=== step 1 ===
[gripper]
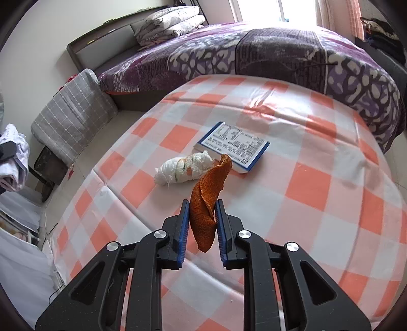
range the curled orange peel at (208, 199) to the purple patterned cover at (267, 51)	42.4 centimeters
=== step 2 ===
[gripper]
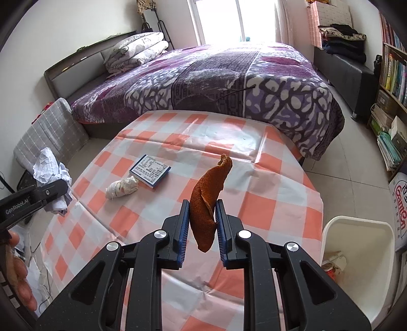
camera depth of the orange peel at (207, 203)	10.7 centimeters
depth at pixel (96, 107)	76.8 centimeters
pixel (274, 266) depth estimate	6.2 centimeters
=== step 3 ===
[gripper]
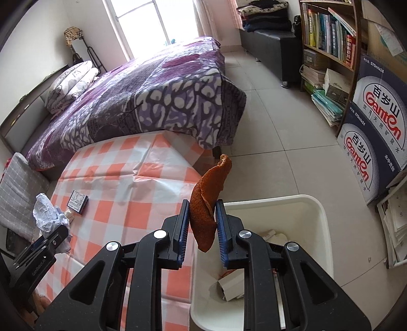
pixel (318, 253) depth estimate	19.0 centimeters
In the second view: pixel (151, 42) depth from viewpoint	132.1 centimeters
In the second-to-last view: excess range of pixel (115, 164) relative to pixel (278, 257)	32.8 centimeters
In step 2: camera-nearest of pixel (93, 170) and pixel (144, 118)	Pixel (93, 170)
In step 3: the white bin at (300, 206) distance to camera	23.9 centimeters
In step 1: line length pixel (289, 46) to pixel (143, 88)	69.8 centimeters
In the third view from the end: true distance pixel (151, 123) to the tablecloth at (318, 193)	34.3 centimeters
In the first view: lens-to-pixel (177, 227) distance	8.4 centimeters
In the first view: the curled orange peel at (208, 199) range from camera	11.1 centimeters
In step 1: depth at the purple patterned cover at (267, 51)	31.3 centimeters
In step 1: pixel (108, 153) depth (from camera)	32.8 centimeters
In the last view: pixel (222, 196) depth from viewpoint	56.3 centimeters
